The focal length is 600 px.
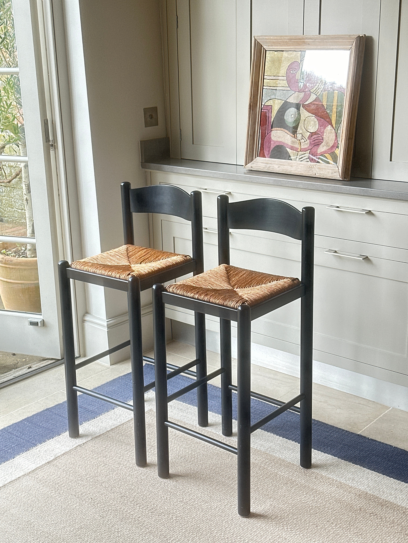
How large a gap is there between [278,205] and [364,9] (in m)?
1.00

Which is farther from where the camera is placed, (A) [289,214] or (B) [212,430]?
(B) [212,430]

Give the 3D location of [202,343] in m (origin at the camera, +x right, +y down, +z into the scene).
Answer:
(-0.01, 0.30, 2.50)

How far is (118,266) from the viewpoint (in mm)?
2373

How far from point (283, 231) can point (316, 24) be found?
109 centimetres

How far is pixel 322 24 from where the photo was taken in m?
2.64

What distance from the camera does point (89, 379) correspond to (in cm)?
305

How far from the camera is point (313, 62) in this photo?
2.67m

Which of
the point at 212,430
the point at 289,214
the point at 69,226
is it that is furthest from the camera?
the point at 69,226

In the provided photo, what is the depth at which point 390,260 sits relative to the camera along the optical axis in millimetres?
2480

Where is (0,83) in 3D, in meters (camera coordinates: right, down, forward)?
(-0.99, -0.92, 2.91)

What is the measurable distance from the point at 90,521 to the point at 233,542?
49 centimetres

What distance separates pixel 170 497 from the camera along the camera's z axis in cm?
215

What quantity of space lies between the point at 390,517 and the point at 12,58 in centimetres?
257

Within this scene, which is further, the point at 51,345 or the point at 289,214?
the point at 51,345

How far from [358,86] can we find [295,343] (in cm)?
121

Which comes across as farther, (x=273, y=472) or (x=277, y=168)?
(x=277, y=168)

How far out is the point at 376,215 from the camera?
8.09 feet

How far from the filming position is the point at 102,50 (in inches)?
114

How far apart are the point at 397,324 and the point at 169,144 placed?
161 centimetres

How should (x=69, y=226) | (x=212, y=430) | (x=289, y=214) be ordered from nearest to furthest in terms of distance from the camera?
(x=289, y=214) < (x=212, y=430) < (x=69, y=226)

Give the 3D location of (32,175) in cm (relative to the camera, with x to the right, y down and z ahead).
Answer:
(-86, -48, 301)

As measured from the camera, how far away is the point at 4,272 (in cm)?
317
